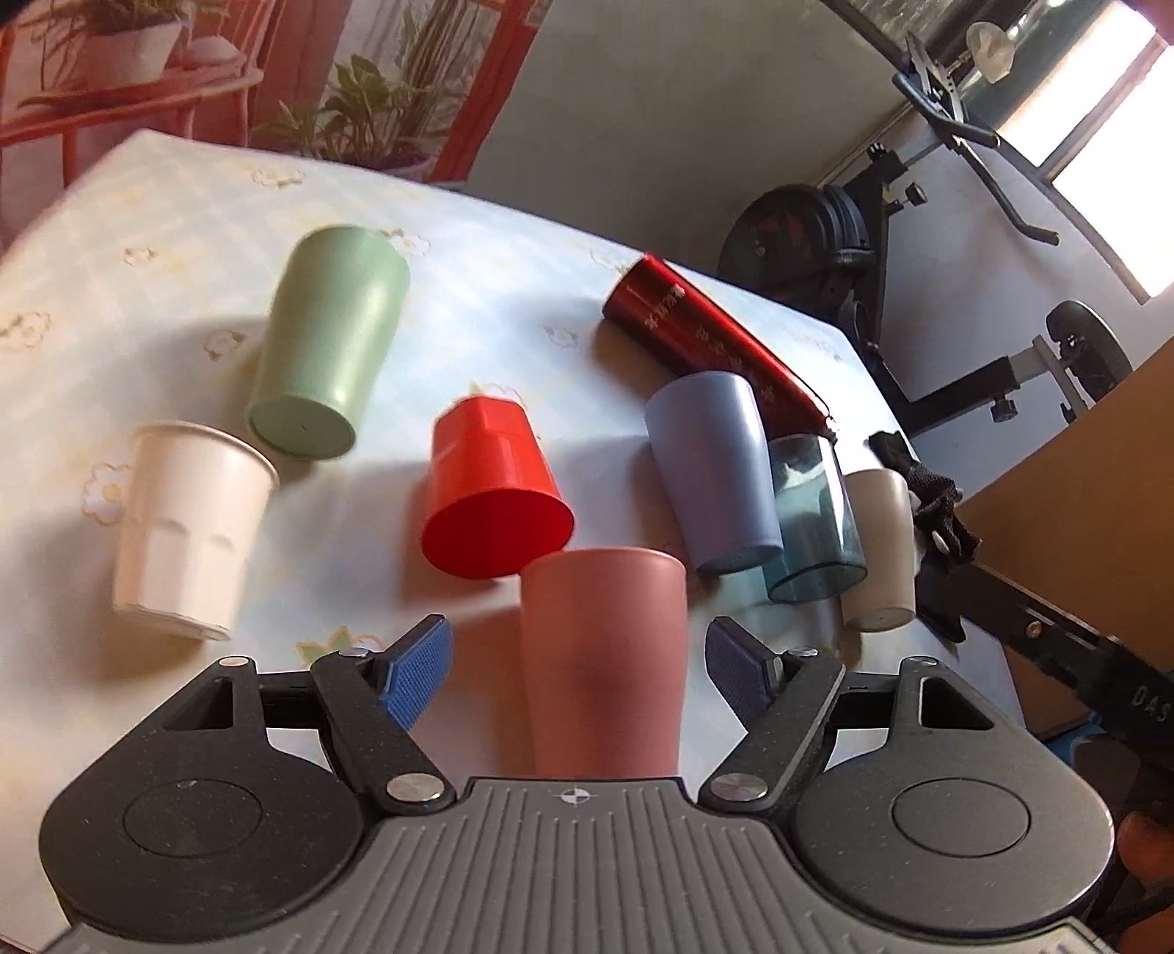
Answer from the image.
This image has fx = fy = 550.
**To slide the green cup @ (327,340) away from the red flask @ (704,344), which way should I push it, left or right, from the camera's view?**
left

**If every pixel's x is replaced by image width minus x, does the red flask @ (704,344) then sit to the right or left of the white cup @ (188,524)?**
left

**Splitting the picture with one vertical line so the pink cup @ (603,660) and the green cup @ (327,340) land on different sides, which side gets the green cup @ (327,340): right or left?**
left

**If the image were rotated 180 degrees in its own plane, which side of the red cup @ (492,496) would the white cup @ (188,524) be on, left or right?**
right

**Is it wrong to say the pink cup @ (603,660) isn't to the left of the beige cup @ (876,550)?**
yes

